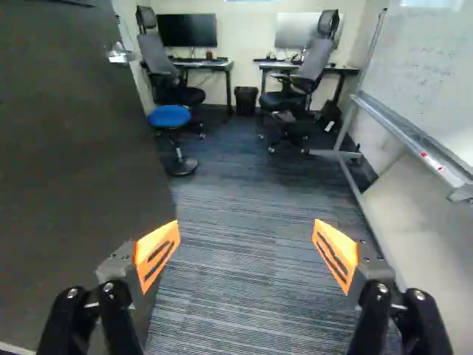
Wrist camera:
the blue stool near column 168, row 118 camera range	135cm
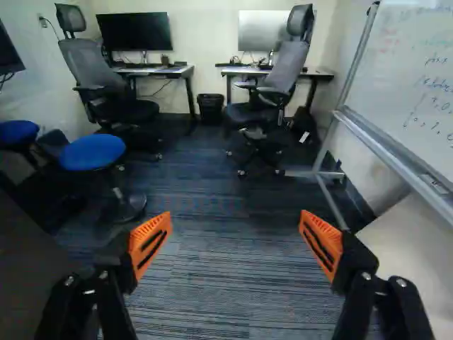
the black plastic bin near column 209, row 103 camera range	234cm
